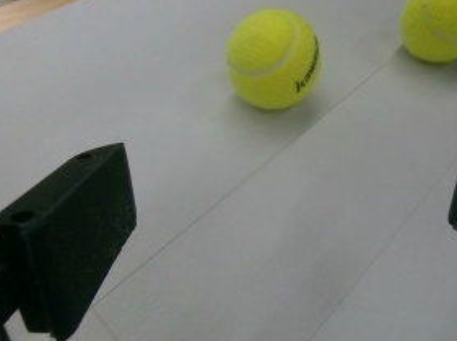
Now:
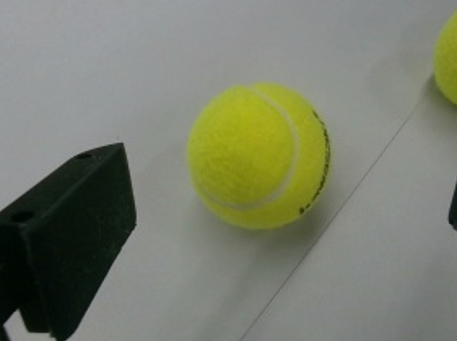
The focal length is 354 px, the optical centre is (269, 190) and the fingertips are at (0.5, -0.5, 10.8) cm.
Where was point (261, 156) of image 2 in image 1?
[273, 35]
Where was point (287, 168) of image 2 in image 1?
[289, 45]
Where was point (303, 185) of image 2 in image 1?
[299, 61]
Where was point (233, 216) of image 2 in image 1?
[252, 88]
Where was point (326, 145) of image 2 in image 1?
[315, 44]
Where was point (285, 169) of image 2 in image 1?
[287, 46]
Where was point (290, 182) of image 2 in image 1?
[290, 56]
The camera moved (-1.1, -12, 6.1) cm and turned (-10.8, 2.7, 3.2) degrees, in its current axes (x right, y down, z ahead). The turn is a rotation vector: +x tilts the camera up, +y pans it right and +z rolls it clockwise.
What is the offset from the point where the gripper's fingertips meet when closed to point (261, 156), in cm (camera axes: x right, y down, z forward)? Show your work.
In image 1: (273, 35)
Lens distortion: small
With the camera's turn undone = (273, 35) rotated by (10.8, -2.7, -3.2) degrees = (244, -53)
Parallax in y = -53 − 156 = -209 px
Pixels from centre = -53 − 190 = -243 px
Depth = (focal length × move down − pixels from centre × move ahead) / parallax = (354 × (-12) − (-243) × 6.1) / (-209) = (-4248 − (-1482.3)) / (-209) = -2765.7 / (-209) = 13.2 cm
Right of the camera = (x − centre x) × depth / focal length = (261 − 269) × 13.2 / 354 = -0.3 cm
Down from the camera = (y − centre y) × depth / focal length = (156 − 190) × 13.2 / 354 = -1.3 cm
From the fingertips = (right, down, depth) − fingertips = (-0.3, -1.3, 13.2) − (0.5, -0.5, 10.8) = (-0.8, -0.8, 2.4) cm
Would the fingertips close on that exact spot? no
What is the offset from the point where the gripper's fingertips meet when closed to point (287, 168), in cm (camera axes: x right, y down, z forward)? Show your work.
In image 1: (289, 45)
Lens distortion: small
With the camera's turn undone = (289, 45) rotated by (10.8, -2.7, -3.2) degrees = (263, -41)
Parallax in y = -41 − 168 = -209 px
Pixels from centre = -41 − 190 = -231 px
Depth = (focal length × move down − pixels from centre × move ahead) / parallax = (354 × (-12) − (-231) × 6.1) / (-209) = (-4248 − (-1409.1)) / (-209) = -2838.9 / (-209) = 13.6 cm
Right of the camera = (x − centre x) × depth / focal length = (287 − 269) × 13.6 / 354 = 0.7 cm
Down from the camera = (y − centre y) × depth / focal length = (168 − 190) × 13.6 / 354 = -0.8 cm
From the fingertips = (right, down, depth) − fingertips = (0.7, -0.8, 13.6) − (0.5, -0.5, 10.8) = (0.2, -0.3, 2.8) cm
Would the fingertips close on that exact spot? no
